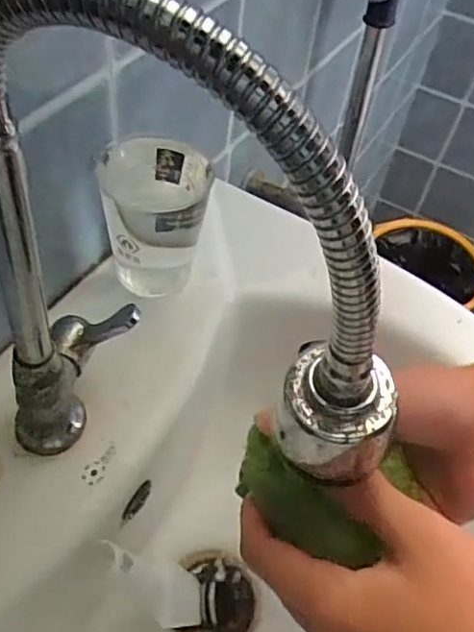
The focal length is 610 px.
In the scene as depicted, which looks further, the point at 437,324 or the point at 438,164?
the point at 438,164

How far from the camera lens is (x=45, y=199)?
0.381 metres

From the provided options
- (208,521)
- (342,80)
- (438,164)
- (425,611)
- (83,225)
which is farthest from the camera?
(438,164)

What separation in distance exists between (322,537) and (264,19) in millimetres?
403

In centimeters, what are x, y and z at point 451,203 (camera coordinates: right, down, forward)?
(46.1, -24.4, 131.8)

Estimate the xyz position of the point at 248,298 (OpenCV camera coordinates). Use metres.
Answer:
(0.009, -0.014, 0.476)

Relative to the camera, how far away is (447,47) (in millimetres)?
1129

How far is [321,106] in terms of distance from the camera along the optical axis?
71.7 cm

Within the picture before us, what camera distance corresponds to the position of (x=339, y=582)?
260mm

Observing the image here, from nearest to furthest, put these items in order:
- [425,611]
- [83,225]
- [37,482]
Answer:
[425,611] < [37,482] < [83,225]

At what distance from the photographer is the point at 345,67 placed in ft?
2.338

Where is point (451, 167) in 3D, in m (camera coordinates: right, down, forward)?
(0.443, -0.308, 1.263)

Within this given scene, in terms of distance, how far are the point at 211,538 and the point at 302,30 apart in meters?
0.457

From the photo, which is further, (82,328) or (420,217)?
(420,217)

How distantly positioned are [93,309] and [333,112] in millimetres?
483

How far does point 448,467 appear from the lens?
0.321 m

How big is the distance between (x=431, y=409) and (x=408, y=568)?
0.084 meters

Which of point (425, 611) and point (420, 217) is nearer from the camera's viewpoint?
point (425, 611)

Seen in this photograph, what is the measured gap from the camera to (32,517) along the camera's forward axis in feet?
1.076

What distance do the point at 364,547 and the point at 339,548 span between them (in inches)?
0.44

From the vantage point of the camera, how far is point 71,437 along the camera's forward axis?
0.362 meters

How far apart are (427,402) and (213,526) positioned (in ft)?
0.764

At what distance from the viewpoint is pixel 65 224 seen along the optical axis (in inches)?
16.16
